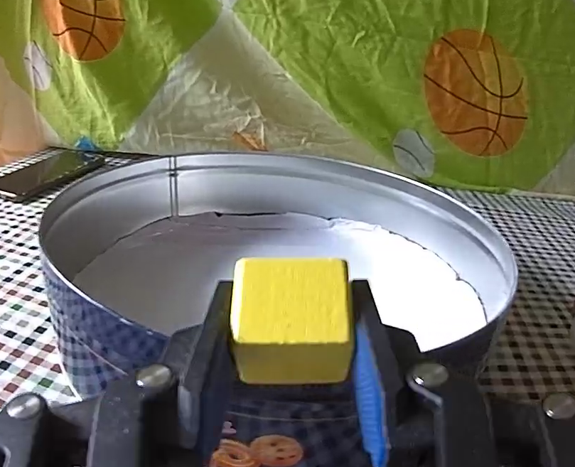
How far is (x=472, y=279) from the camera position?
0.271 meters

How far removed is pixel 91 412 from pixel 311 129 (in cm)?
49.9

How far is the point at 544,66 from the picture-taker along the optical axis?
45.9 centimetres

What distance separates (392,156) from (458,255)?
283mm

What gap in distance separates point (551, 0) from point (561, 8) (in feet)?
0.065

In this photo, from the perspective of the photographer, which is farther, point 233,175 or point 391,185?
point 233,175

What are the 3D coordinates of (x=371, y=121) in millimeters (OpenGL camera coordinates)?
(105, 139, -524)

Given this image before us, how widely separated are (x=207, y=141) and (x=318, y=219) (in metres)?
0.233

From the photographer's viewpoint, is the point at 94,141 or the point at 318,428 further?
the point at 94,141

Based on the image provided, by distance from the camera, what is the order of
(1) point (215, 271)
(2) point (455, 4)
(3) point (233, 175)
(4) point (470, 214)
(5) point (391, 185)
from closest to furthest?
(4) point (470, 214), (1) point (215, 271), (5) point (391, 185), (3) point (233, 175), (2) point (455, 4)

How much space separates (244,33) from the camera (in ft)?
1.583

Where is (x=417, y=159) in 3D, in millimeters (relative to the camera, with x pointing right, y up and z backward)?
(171, 95, -546)

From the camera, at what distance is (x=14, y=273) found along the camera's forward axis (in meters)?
0.264

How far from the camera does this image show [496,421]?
0.069m

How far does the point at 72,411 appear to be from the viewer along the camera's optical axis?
72 millimetres

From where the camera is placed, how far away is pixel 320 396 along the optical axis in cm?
13.1

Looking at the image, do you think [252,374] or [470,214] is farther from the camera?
[470,214]

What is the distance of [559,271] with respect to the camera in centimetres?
34.8

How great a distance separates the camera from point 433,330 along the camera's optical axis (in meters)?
0.251

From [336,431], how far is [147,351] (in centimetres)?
6.9

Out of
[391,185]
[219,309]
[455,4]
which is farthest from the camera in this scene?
[455,4]

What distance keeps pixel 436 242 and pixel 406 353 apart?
0.241 m

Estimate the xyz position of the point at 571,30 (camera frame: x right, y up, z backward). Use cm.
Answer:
(37.6, 25.4, -43.4)
